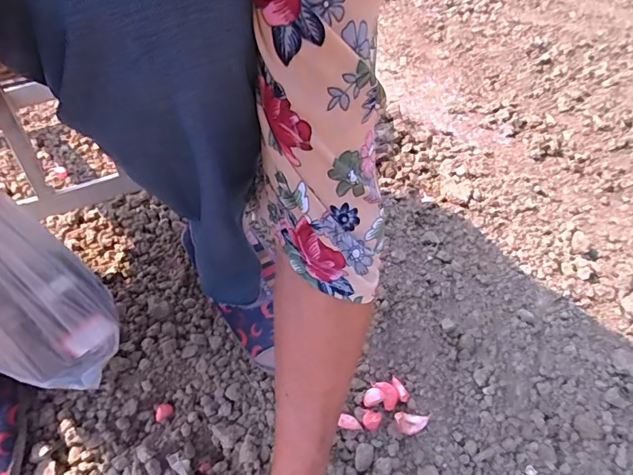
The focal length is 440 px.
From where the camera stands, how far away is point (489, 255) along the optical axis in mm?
580

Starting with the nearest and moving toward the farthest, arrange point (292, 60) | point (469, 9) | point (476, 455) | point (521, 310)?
point (292, 60), point (476, 455), point (521, 310), point (469, 9)

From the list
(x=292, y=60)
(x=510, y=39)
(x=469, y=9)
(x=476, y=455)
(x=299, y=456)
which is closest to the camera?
(x=292, y=60)

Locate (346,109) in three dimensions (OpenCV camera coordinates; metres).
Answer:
(0.014, -0.060, 0.207)

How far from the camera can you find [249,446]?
40.9cm

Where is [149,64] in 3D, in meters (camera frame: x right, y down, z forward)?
(-0.062, -0.064, 0.163)

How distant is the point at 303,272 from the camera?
0.277 metres

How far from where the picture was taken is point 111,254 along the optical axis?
548mm

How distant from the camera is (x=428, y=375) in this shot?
467mm

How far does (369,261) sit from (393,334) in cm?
25.7

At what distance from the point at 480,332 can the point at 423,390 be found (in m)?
0.107

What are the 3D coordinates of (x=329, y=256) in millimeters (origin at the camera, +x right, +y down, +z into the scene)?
(8, 11, 264)

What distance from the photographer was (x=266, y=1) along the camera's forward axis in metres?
0.171

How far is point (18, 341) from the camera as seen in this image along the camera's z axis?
32.0 centimetres

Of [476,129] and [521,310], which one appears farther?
[476,129]

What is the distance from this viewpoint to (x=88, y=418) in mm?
418

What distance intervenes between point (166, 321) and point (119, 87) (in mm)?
368

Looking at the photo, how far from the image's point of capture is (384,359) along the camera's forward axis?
0.485m

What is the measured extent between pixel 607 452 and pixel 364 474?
0.238m

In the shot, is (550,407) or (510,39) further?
(510,39)

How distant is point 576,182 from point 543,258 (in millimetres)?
290

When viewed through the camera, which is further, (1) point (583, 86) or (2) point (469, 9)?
(2) point (469, 9)

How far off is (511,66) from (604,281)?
587 mm
